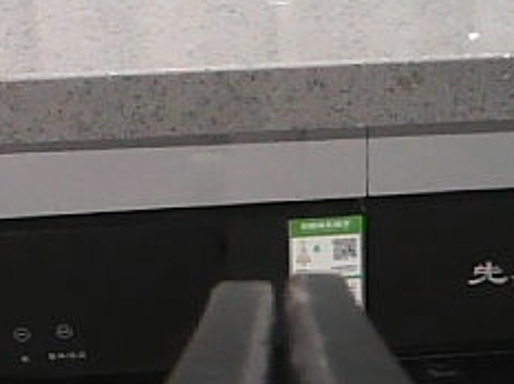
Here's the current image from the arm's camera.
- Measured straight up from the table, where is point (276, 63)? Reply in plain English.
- Its height is 0 mm.
